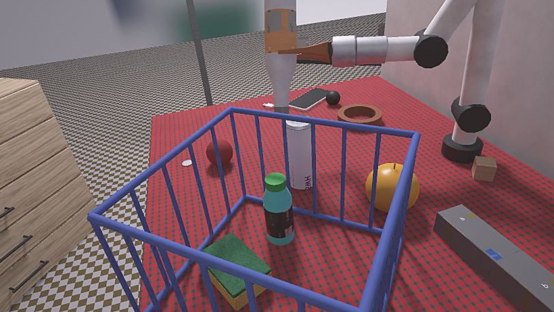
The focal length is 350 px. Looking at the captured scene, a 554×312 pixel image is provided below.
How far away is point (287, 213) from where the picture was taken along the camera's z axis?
1.661 feet

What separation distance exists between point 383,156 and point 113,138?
2.24 meters

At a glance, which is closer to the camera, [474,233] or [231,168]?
[474,233]

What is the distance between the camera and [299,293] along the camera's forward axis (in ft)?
0.81

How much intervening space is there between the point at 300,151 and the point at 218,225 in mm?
185

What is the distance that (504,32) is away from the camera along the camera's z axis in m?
0.67

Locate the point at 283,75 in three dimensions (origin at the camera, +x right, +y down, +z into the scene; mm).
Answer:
(12, -150, 647)

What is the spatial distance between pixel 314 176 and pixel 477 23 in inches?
14.26

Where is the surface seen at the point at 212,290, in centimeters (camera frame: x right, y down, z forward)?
(-5.8, 12.2, 31.1)

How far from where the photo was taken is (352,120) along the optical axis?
2.672 ft

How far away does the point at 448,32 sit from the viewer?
0.58 m

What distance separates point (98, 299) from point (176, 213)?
112.7 cm

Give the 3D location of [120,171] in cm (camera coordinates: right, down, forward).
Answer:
(-94.9, 9.5, 208.5)

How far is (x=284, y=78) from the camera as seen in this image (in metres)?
0.65

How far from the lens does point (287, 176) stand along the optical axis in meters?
0.56

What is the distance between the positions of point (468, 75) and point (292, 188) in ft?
1.21

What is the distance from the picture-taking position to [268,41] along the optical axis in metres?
0.64

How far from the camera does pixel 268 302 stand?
45.2cm

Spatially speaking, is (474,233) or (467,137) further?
(467,137)

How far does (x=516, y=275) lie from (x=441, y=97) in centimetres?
56.0
